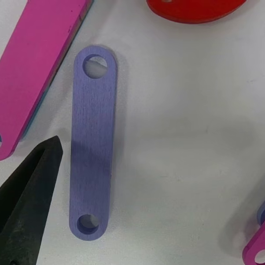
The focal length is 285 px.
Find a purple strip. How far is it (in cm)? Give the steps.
Pixel: (92, 143)
Edges: (88, 240), (96, 45)
Size in the image = √((96 - 88)² + (240 - 45)²) = 195 px
Real size ≈ 8.8 cm
Depth = focal length × real size / size in the image = 285 × 8.8 / 195 = 12.9 cm
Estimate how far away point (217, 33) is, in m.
0.127
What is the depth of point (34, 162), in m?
0.100
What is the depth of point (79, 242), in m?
0.141
